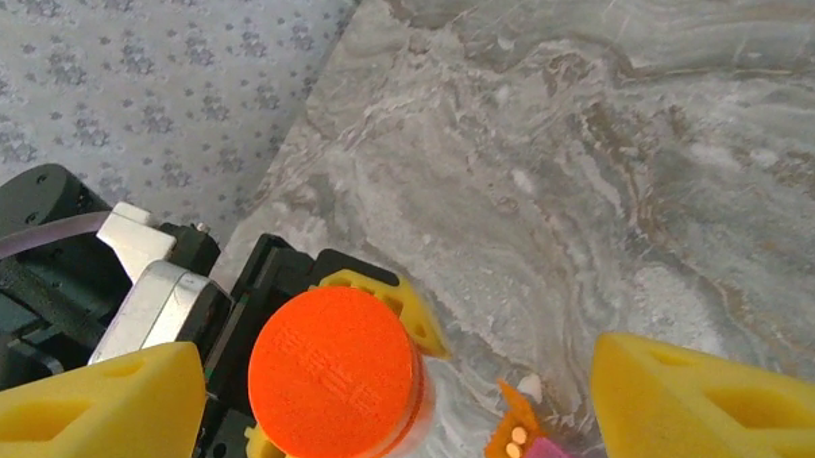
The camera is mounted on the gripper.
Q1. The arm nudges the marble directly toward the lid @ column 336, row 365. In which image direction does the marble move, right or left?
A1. left

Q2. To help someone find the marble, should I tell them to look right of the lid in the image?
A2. yes

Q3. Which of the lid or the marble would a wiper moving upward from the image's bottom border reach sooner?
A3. the lid

